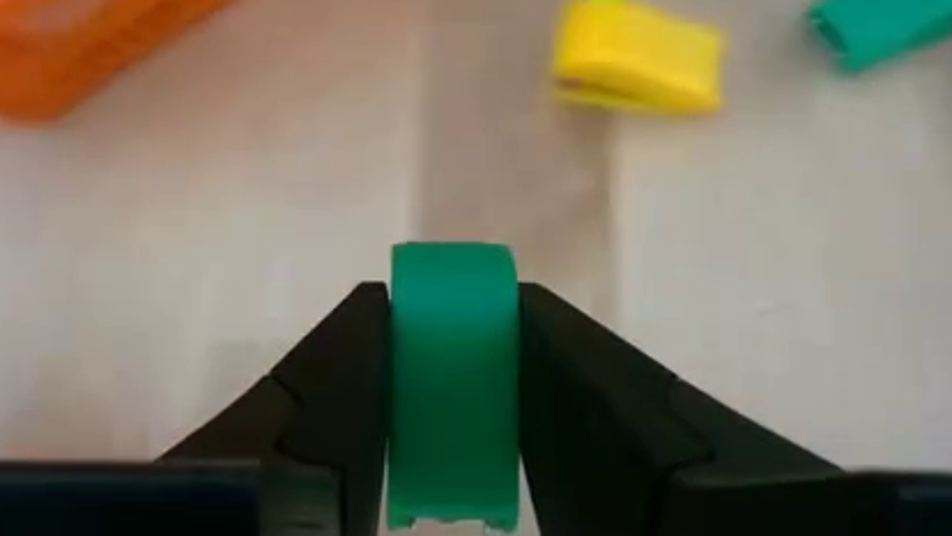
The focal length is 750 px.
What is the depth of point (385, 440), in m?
0.089
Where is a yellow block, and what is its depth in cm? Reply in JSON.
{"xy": [638, 60], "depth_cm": 16.3}
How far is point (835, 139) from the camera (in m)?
0.172
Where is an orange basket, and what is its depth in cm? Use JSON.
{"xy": [10, 54], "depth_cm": 17.3}
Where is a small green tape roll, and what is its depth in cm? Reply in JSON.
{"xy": [454, 279], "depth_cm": 9.6}
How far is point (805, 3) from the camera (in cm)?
18.4
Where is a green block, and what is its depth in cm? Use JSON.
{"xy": [914, 3], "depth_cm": 16.0}
